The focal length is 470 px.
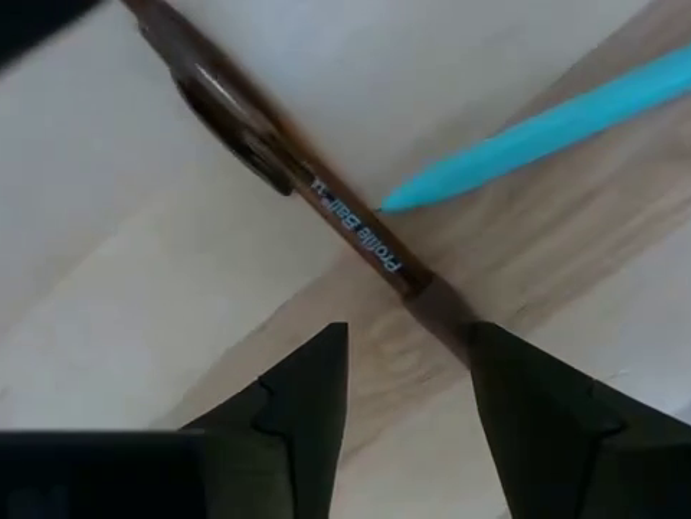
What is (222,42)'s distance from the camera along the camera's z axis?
0.110m

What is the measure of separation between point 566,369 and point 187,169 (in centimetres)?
9.7

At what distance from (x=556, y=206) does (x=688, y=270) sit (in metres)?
0.038

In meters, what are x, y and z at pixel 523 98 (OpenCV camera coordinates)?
(0.041, -0.037, 0.105)

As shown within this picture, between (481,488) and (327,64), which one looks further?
(481,488)

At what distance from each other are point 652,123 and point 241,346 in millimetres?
117

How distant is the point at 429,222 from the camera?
115 millimetres

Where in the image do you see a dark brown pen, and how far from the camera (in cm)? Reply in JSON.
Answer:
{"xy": [337, 216], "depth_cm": 11.2}

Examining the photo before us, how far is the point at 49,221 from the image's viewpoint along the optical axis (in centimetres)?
12.7

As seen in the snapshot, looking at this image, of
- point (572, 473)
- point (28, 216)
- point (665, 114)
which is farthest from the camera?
point (28, 216)

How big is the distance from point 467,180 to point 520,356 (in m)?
0.043

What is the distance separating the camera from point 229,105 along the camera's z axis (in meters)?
0.107

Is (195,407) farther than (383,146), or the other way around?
(195,407)

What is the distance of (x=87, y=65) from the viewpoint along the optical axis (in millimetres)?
115

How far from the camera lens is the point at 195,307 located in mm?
128

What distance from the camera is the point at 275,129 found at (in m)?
0.109

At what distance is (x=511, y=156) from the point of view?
0.339 ft

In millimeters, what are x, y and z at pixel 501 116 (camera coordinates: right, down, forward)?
(36, -33, 107)
